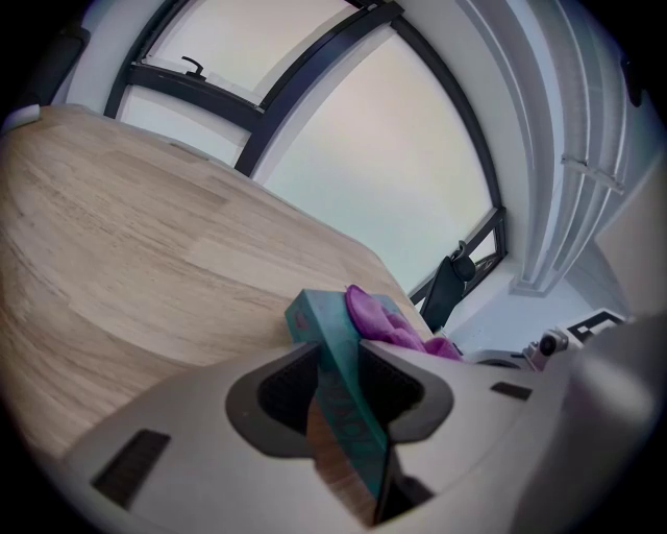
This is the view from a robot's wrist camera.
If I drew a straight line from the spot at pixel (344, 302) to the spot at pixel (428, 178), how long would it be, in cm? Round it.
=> 105 cm
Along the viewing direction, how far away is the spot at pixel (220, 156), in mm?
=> 511 mm
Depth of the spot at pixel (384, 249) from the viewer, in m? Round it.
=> 1.07 m
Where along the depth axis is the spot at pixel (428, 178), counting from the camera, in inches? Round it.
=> 31 in
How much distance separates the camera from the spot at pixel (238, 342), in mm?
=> 94 mm
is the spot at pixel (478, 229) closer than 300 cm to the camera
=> yes
